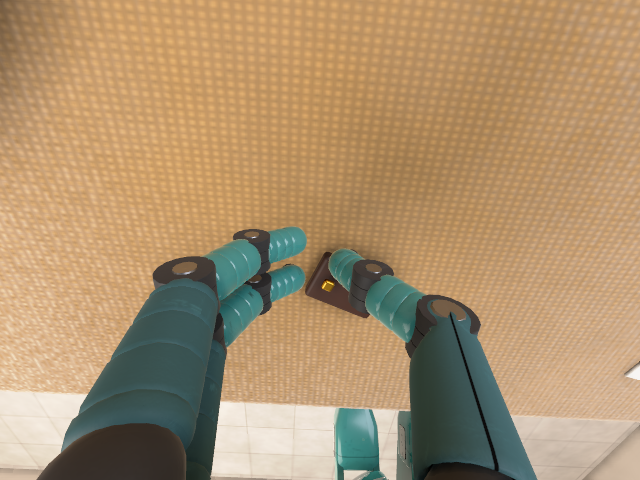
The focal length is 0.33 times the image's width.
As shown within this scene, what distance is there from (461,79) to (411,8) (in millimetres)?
42

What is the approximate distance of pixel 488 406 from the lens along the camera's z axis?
5.0 centimetres

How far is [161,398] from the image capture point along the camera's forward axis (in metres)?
0.04

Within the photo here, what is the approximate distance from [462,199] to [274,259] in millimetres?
125

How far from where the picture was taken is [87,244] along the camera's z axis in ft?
0.53

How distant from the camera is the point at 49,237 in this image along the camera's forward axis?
0.527 ft

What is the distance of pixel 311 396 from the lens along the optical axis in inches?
9.01

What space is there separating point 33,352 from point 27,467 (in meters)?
3.01

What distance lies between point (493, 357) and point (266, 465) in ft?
7.53

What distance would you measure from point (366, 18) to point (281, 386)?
0.28m

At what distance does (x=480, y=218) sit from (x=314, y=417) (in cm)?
180.1

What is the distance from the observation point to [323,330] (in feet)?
0.64

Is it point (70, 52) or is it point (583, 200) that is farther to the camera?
point (583, 200)

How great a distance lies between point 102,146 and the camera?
137 mm

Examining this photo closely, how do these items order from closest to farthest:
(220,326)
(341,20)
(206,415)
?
(206,415), (220,326), (341,20)

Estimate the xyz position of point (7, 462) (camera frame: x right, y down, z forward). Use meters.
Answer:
(-2.343, 1.668, 1.745)

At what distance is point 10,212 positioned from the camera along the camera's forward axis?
15.4 centimetres

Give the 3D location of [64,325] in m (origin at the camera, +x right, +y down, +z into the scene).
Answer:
(-0.211, 0.071, 0.193)

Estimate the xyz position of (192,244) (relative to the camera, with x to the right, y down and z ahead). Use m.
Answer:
(-0.089, 0.003, 0.163)

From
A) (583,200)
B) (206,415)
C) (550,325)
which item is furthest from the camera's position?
(550,325)

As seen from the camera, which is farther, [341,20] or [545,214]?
[545,214]

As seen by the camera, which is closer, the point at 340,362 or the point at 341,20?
the point at 341,20

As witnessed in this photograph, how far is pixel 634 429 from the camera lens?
61.55 inches
